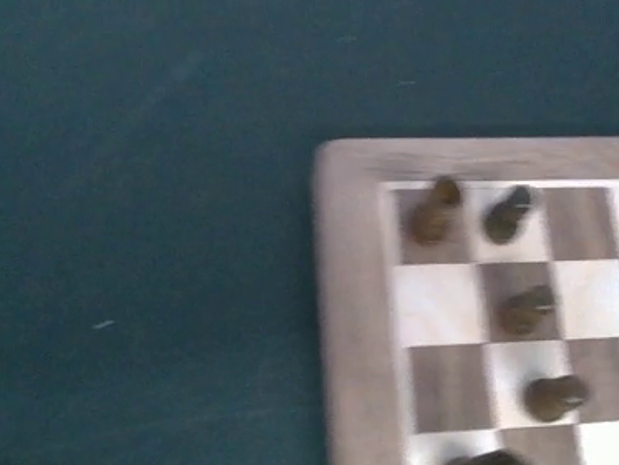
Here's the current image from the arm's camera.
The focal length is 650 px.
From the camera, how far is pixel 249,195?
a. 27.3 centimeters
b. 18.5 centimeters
a
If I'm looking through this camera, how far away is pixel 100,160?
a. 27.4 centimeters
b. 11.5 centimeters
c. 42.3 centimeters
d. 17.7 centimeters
a
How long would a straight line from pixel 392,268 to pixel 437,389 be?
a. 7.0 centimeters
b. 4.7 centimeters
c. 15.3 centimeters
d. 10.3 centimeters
b
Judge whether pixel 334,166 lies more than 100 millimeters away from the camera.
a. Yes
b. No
a
